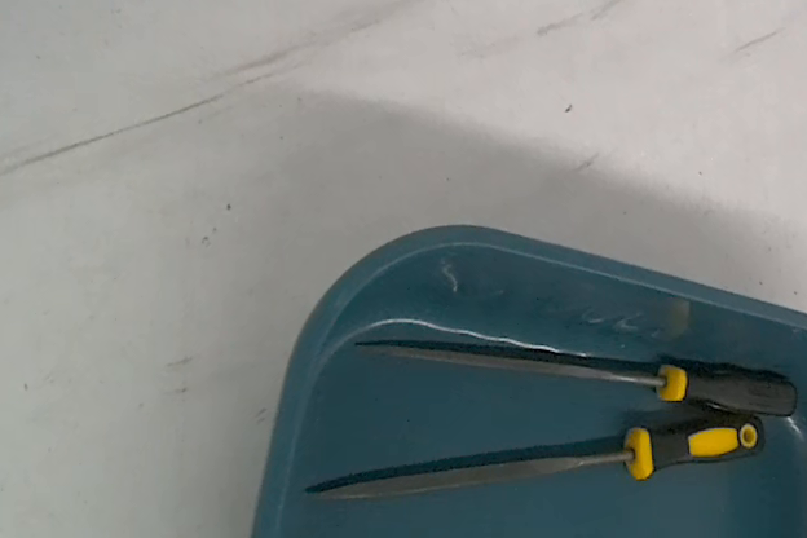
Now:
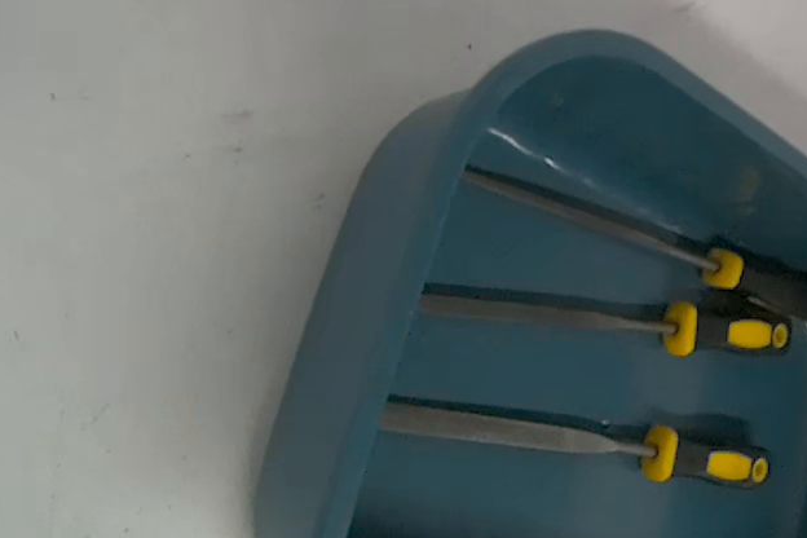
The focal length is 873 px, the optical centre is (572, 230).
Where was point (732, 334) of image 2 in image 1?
[694, 446]
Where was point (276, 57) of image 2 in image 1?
[204, 308]
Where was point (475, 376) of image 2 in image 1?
[434, 537]
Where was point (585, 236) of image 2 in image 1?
[523, 387]
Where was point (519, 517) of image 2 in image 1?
out of view
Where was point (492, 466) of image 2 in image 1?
out of view
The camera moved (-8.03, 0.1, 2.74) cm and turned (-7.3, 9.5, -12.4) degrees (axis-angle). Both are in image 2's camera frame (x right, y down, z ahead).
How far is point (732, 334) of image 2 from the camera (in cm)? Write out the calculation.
Same point in image 1: (694, 446)
Lens distortion: small, but non-square pixels can throw off triangulation
Estimated depth ≈ 32.4 cm
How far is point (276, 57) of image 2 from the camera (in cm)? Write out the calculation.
Same point in image 1: (204, 308)
Lens distortion: small, but non-square pixels can throw off triangulation
Estimated depth ≈ 21.7 cm
